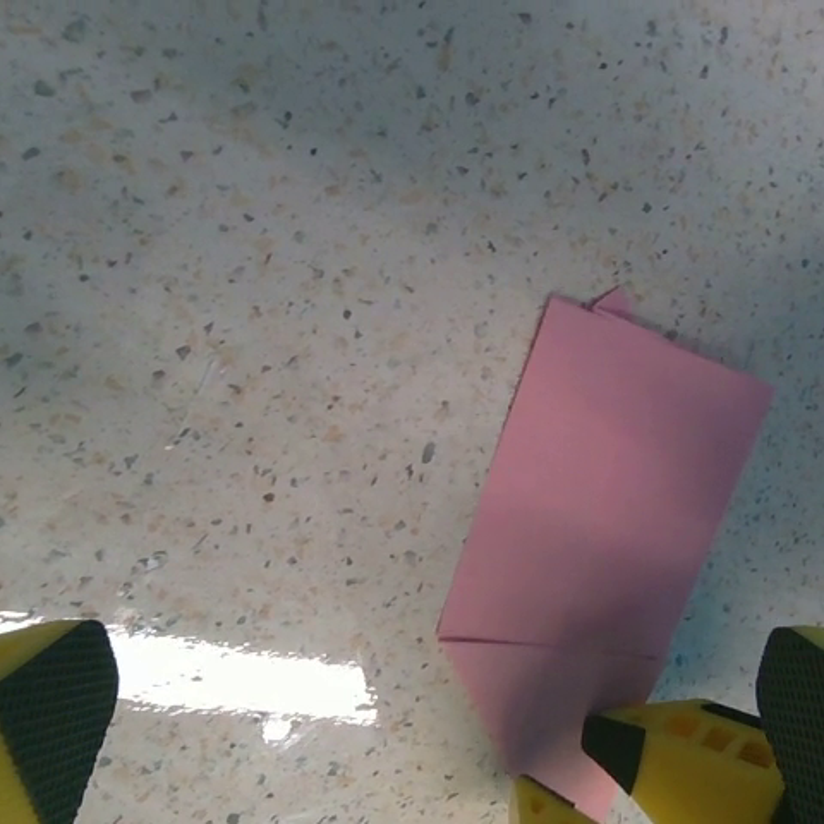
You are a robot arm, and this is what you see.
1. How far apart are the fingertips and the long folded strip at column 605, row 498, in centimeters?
12.2
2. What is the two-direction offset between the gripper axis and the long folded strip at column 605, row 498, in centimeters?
right: 5.1 / down: 4.3
